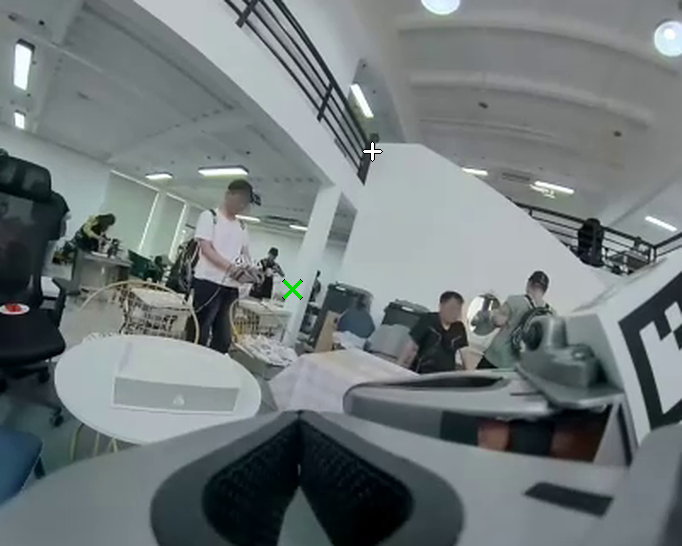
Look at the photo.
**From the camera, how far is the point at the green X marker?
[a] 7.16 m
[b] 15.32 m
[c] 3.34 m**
[c]

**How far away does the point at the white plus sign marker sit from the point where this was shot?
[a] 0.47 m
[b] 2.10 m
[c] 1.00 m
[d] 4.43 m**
[d]

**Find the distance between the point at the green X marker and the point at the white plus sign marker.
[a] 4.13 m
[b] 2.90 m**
[b]

